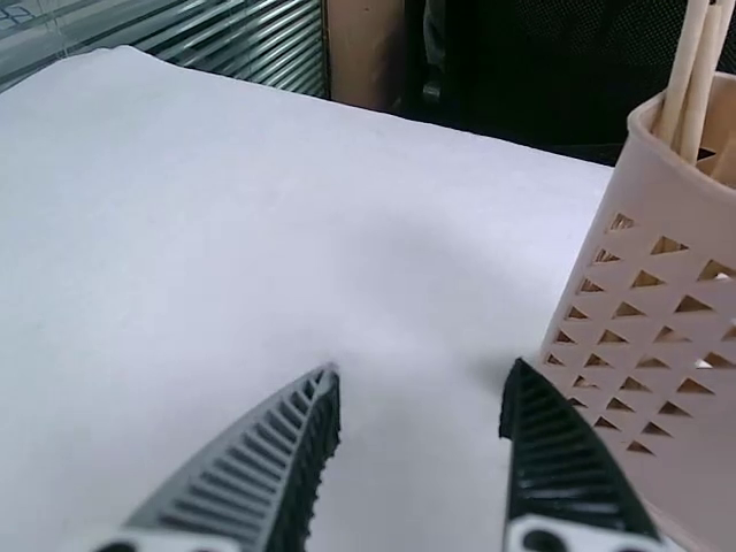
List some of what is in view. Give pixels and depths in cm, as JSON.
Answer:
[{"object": "basket", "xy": [656, 312], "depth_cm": 18.1}]

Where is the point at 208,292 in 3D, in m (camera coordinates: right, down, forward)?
(-0.099, 0.009, 0.321)

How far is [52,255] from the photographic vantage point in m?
0.344

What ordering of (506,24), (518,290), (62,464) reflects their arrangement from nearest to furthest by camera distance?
(62,464) < (518,290) < (506,24)

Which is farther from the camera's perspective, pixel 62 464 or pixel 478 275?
pixel 478 275

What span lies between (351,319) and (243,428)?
0.205m

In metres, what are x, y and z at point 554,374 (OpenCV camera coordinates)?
(0.084, 0.044, 0.237)

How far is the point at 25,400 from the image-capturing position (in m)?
0.268

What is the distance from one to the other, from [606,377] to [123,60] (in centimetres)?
55.6

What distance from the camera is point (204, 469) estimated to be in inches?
3.57

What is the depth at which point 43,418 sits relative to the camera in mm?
260

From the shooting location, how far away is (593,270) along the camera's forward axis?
0.194 m

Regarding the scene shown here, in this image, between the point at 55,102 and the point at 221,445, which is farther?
the point at 55,102

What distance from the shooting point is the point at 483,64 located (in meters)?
0.696

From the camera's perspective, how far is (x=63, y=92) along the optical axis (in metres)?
0.500

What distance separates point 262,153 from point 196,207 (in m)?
0.082

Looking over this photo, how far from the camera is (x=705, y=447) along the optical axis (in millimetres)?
195

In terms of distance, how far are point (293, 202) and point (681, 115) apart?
265 millimetres
